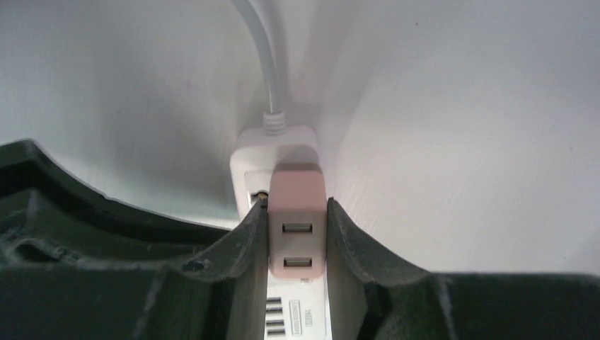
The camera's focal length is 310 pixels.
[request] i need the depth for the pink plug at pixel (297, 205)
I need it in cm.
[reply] 13 cm.
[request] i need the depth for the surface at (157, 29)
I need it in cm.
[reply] 15 cm.
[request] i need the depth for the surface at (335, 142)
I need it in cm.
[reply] 18 cm.
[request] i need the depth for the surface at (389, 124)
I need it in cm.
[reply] 18 cm.
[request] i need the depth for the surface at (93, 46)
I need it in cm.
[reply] 16 cm.
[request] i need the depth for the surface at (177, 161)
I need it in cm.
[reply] 19 cm.
